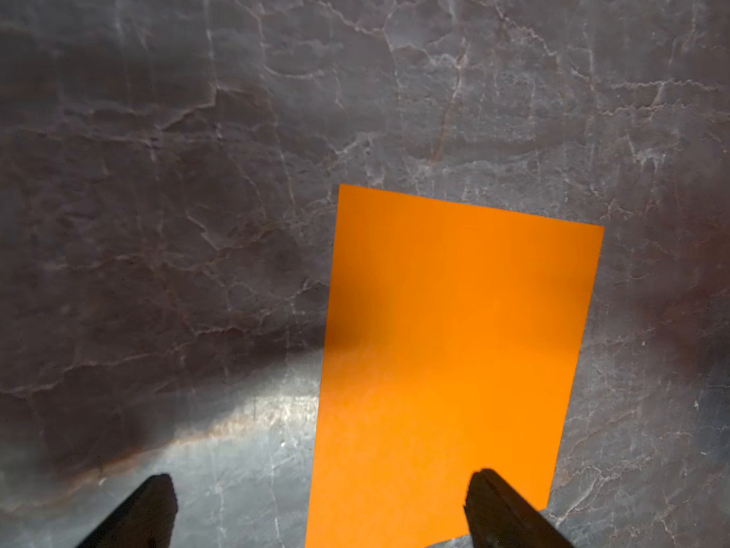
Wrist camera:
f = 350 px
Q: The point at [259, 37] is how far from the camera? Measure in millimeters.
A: It's 100 mm away.
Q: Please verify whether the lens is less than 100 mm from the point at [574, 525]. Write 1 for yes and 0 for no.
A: 0
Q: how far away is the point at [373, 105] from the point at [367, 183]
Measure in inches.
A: About 0.9 in, straight-line.
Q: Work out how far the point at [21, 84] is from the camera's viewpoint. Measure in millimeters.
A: 75 mm.
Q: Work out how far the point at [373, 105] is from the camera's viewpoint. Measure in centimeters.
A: Estimated at 12.1 cm.
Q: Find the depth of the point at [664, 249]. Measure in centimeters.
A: Approximately 22.2 cm.
